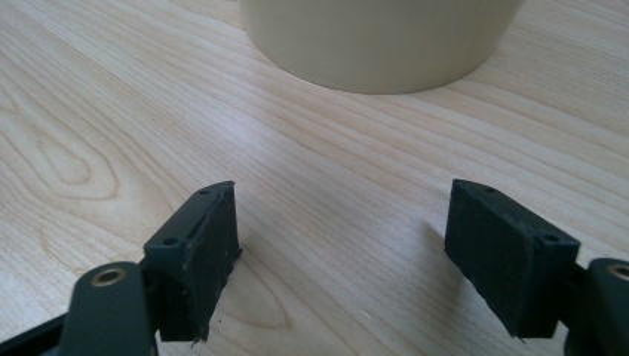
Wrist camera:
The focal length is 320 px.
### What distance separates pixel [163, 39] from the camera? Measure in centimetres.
16 centimetres

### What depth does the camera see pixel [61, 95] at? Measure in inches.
5 inches

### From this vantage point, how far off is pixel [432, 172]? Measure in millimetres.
120 millimetres

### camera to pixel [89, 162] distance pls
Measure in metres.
0.12 metres

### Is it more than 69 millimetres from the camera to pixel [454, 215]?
yep

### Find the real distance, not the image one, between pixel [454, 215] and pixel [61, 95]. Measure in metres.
0.16 metres

